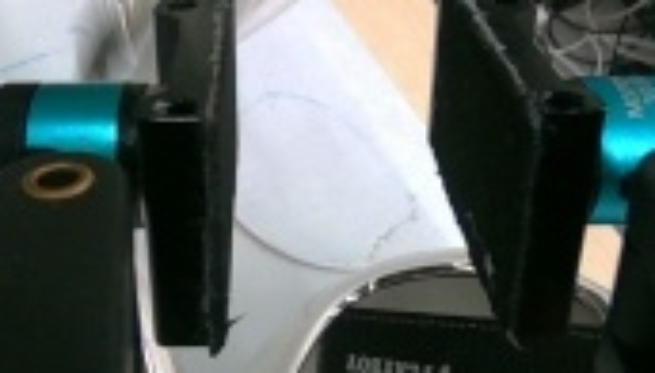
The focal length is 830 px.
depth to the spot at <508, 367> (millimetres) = 193
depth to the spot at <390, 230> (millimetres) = 323
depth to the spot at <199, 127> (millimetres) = 83
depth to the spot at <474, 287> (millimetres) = 205
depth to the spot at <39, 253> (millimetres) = 65
